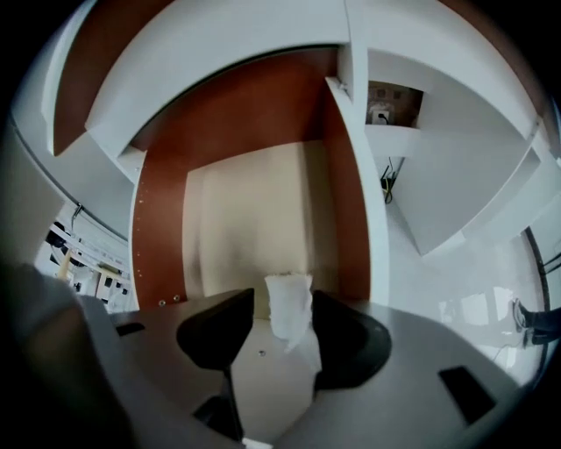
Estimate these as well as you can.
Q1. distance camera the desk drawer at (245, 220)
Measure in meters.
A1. It's roughly 0.194 m from the lens.

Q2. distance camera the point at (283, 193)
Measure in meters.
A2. It's roughly 0.184 m from the lens.

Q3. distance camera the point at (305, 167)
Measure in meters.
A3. It's roughly 0.180 m from the lens.

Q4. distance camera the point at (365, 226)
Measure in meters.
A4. It's roughly 0.075 m from the lens.

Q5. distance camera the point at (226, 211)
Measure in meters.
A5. It's roughly 0.203 m from the lens.

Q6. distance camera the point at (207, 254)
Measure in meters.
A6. It's roughly 0.207 m from the lens.

